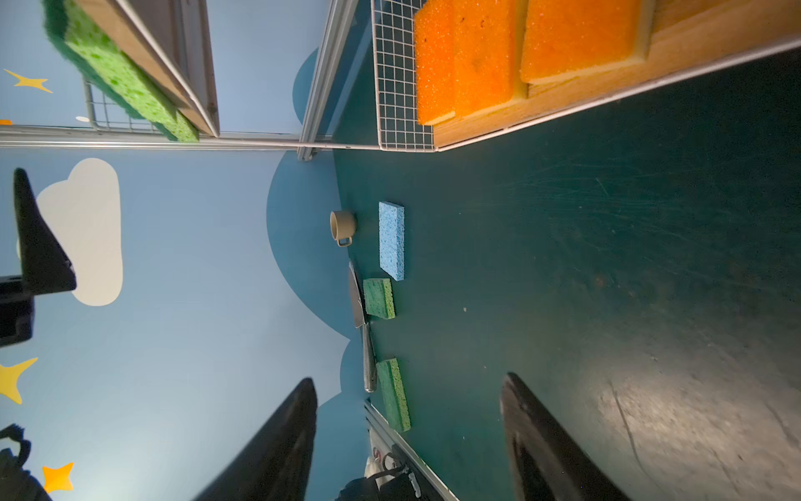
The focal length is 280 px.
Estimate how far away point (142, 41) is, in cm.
10.6
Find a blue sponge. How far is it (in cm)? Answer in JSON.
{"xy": [390, 213], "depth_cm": 47.7}
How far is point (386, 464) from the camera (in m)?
0.608
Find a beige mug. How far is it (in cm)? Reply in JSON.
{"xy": [343, 221], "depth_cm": 68.0}
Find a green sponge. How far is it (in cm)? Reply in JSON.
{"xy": [379, 305], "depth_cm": 55.3}
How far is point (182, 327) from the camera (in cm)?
67.2
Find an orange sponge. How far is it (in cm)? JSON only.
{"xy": [585, 37], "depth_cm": 16.7}
